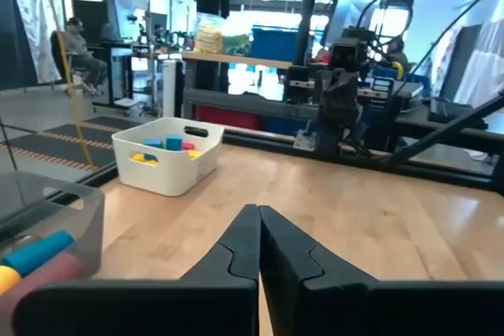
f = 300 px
Q: To aim straight at the blue cylinder at pixel (25, 259), how far up or down in the gripper's own frame should the gripper travel? A rough figure will do.
A: 12 cm down
Q: Distance and direction, both horizontal and vertical, from the gripper's aim to the yellow cylinder at pixel (3, 276)? A rough figure will do.
A: 21 cm left, 12 cm down
Q: Guess how far the yellow cylinder at pixel (3, 276) is from the lens. A rough figure will do.
A: ~26 cm
Q: How far left/right must the TCP travel to sit in line with the blue cylinder at pixel (25, 259)? A rough figure will do.
A: 20 cm left
Q: From the tips of the fingers, how far forward along the approach axis is the blue cylinder at pixel (25, 259)? A rough figure will do.
A: ~14 cm
